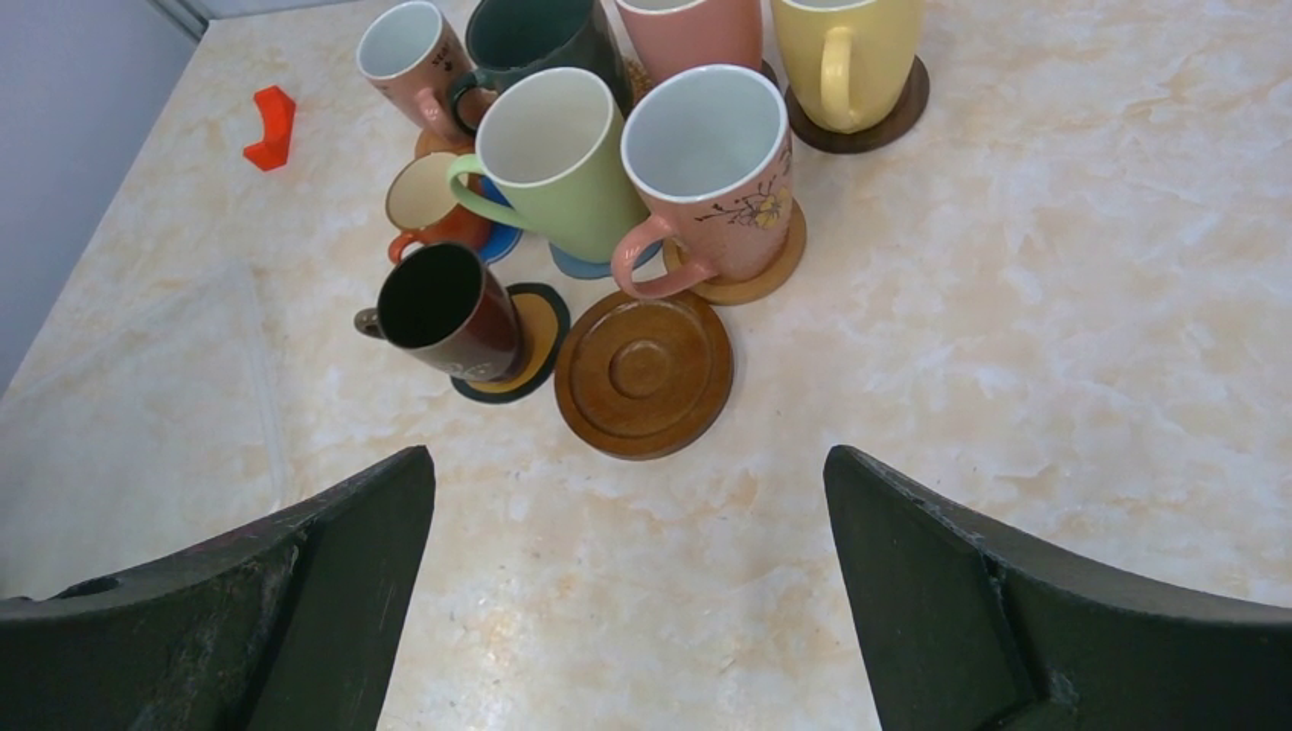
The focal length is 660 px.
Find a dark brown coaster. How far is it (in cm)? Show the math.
Position in the image: (643, 364)
Endpoints: (556, 376), (733, 376)
Apparent span = 733 - 556 = 177 px
Actual span ≈ 10.9 cm
Depth = focal length × actual span / apparent span = 660 × 10.9 / 177 = 40.6 cm
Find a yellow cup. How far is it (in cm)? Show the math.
Position in the image: (849, 41)
Endpoints: (786, 67), (910, 67)
Apparent span = 910 - 786 = 124 px
Actual span ≈ 6.7 cm
Depth = focal length × actual span / apparent span = 660 × 6.7 / 124 = 35.7 cm
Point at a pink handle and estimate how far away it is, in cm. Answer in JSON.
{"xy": [652, 229], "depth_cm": 32.9}
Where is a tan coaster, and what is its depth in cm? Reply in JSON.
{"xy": [729, 293], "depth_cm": 39.5}
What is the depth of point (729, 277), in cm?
38.4
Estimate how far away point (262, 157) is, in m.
0.58
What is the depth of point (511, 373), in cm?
41.5
